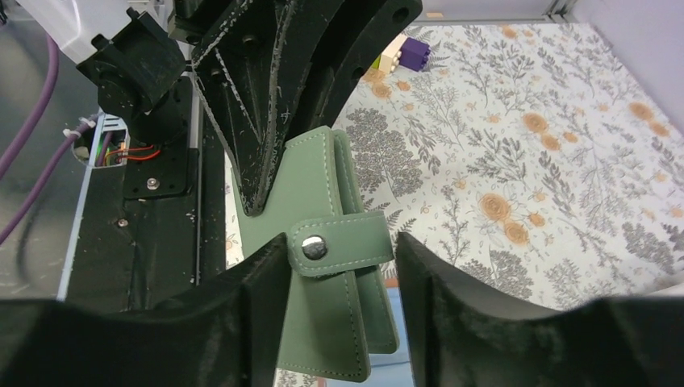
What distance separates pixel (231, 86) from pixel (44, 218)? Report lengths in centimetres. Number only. 35.4
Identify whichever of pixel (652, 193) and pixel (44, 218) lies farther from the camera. pixel (652, 193)
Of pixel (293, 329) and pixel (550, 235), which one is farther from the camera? pixel (550, 235)
